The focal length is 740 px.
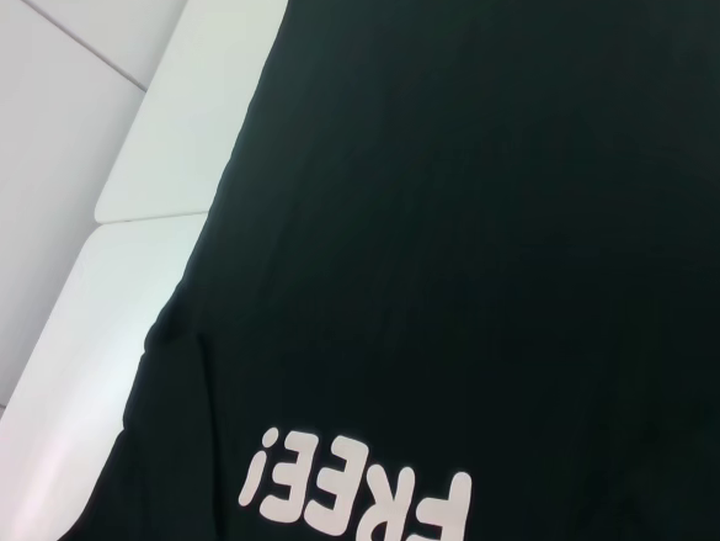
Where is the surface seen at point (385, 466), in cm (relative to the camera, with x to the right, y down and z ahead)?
(1.5, 11.0, 41.7)

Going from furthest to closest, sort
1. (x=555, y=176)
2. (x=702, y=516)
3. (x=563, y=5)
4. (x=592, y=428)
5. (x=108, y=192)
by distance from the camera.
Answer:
1. (x=108, y=192)
2. (x=563, y=5)
3. (x=555, y=176)
4. (x=592, y=428)
5. (x=702, y=516)

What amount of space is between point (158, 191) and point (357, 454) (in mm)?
424

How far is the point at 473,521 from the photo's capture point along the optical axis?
1.205ft

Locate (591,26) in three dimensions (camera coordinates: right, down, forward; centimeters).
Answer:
(14.3, -15.1, 46.6)

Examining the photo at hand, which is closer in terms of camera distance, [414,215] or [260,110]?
[414,215]

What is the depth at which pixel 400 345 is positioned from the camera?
17.70 inches

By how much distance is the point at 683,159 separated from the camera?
0.382 meters

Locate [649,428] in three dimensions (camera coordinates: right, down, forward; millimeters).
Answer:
(129, 70, 332)

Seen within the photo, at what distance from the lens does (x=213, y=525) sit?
19.02 inches

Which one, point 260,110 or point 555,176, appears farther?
point 260,110

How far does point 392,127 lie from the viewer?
551mm

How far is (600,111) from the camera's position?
43.2cm

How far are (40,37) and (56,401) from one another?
0.395m

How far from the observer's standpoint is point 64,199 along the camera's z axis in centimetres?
84.9

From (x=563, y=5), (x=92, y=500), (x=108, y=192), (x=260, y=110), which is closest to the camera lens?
(x=563, y=5)

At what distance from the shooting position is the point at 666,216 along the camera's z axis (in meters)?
0.374

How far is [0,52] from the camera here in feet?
2.602

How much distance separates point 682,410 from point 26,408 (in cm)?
62.3

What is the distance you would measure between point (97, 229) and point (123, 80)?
19.5 centimetres

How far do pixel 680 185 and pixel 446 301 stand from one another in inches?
5.57

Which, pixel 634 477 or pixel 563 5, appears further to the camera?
pixel 563 5

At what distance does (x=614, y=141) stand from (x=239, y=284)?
30.3cm
